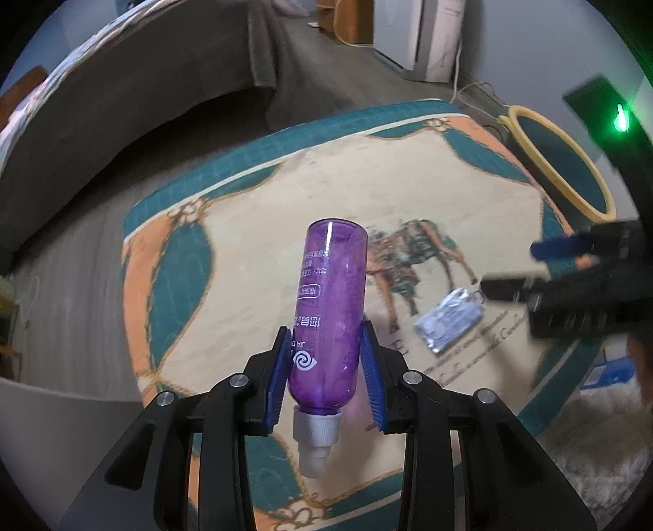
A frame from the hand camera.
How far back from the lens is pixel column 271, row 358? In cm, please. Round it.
9
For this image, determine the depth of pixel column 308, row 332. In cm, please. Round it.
10
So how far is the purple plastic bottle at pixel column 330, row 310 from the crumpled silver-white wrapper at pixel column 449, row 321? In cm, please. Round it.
12
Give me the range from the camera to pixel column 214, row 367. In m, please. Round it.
0.17
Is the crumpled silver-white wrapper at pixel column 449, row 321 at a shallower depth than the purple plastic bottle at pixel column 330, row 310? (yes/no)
no
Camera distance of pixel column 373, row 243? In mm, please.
215
